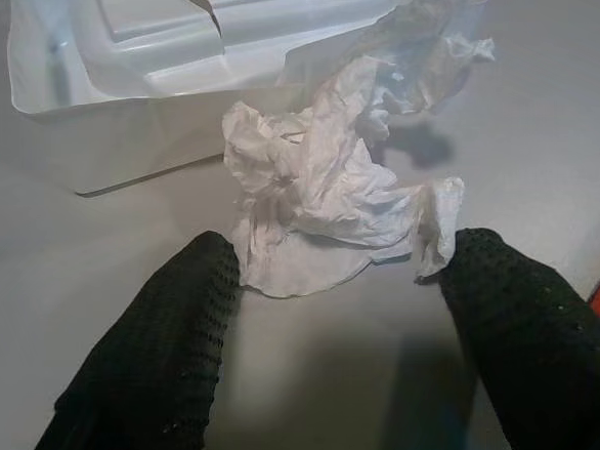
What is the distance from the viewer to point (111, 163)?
11.8cm

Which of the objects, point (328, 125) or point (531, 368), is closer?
point (531, 368)

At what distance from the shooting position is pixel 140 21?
0.428ft

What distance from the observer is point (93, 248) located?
0.370 feet

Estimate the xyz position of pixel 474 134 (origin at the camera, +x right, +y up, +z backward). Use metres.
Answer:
(0.061, 0.032, -0.143)

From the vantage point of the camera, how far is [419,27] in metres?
0.093

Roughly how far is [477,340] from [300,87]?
7.8cm

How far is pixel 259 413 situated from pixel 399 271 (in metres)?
0.047

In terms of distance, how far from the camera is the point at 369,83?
0.094 metres

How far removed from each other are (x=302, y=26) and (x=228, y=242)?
0.077m

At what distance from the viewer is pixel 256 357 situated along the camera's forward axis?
0.095 meters

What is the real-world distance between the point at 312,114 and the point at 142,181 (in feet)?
0.195

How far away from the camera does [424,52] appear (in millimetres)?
96

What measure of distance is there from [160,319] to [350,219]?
47mm

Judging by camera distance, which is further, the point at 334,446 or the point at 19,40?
the point at 19,40

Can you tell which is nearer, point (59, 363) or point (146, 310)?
point (146, 310)

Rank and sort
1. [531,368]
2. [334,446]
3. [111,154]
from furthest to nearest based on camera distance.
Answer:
[111,154] > [334,446] > [531,368]

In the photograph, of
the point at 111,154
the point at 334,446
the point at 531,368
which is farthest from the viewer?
the point at 111,154

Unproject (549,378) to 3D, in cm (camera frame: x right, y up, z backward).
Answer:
(3.7, -2.3, -6.1)

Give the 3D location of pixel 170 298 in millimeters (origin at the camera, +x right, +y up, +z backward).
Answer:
(-22, -12, -70)

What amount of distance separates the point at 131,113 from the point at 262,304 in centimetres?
5.9

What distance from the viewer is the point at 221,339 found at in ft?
0.304

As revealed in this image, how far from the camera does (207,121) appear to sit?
11.6 centimetres
